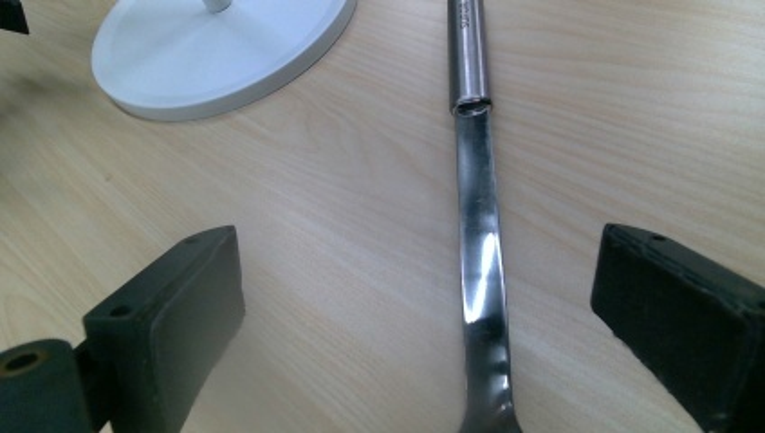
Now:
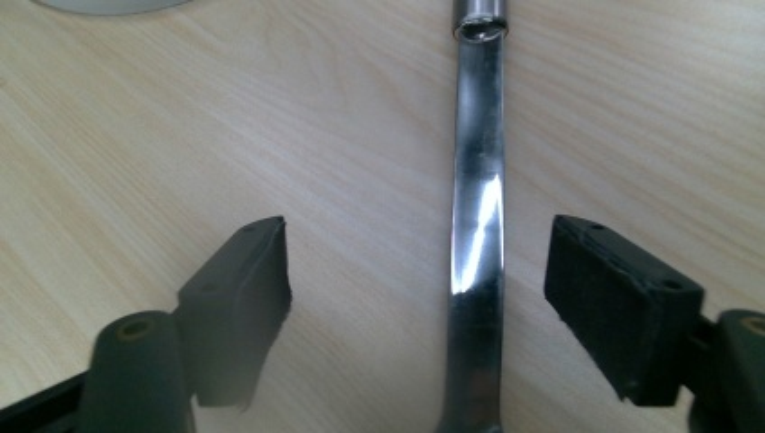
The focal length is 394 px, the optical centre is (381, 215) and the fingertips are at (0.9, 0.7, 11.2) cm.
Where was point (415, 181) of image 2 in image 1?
[431, 226]
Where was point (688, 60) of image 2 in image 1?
[660, 119]
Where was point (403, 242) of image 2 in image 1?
[425, 275]
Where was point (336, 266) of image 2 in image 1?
[371, 296]
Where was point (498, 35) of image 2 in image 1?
[485, 110]
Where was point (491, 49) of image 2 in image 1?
[480, 121]
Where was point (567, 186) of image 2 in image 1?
[554, 220]
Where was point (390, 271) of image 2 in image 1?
[416, 298]
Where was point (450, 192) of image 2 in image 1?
[458, 233]
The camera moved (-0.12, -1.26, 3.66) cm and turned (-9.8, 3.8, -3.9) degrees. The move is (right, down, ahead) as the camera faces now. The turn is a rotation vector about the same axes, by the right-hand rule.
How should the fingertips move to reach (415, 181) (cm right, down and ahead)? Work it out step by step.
In image 1: (431, 226)
Lens distortion: small
With the camera's turn undone = (431, 226) rotated by (9.8, -3.8, 3.9) degrees = (406, 161)
Parallax in y = 161 - 181 = -20 px
Pixels from centre = 161 - 215 = -54 px
Depth = (focal length * move down - pixels from centre * move ahead) / parallax = (394 * (-1.26) - (-54) * 3.66) / (-20) = (-496.44 - (-197.64)) / (-20) = -298.8 / (-20) = 14.9 cm
Right of the camera = (x - centre x) * depth / focal length = (415 - 381) * 14.9 / 394 = 1.3 cm
Down from the camera = (y - centre y) * depth / focal length = (181 - 215) * 14.9 / 394 = -1.3 cm
From the fingertips = (right, down, depth) - fingertips = (1.3, -1.3, 14.9) - (0.9, 0.7, 11.2) = (0.4, -2.0, 3.7) cm
Between the fingers? no
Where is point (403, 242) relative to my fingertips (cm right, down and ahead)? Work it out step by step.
In image 1: (425, 275)
Lens distortion: small
With the camera's turn undone = (425, 275) rotated by (9.8, -3.8, 3.9) degrees = (396, 209)
Parallax in y = 209 - 242 = -33 px
Pixels from centre = 209 - 215 = -6 px
Depth = (focal length * move down - pixels from centre * move ahead) / parallax = (394 * (-1.26) - (-6) * 3.66) / (-33) = (-496.44 - (-21.96)) / (-33) = -474.48 / (-33) = 14.4 cm
Right of the camera = (x - centre x) * depth / focal length = (403 - 381) * 14.4 / 394 = 0.8 cm
Down from the camera = (y - centre y) * depth / focal length = (242 - 215) * 14.4 / 394 = 1.0 cm
From the fingertips = (right, down, depth) - fingertips = (0.8, 1.0, 14.4) - (0.9, 0.7, 11.2) = (-0.1, 0.3, 3.2) cm
Between the fingers? no
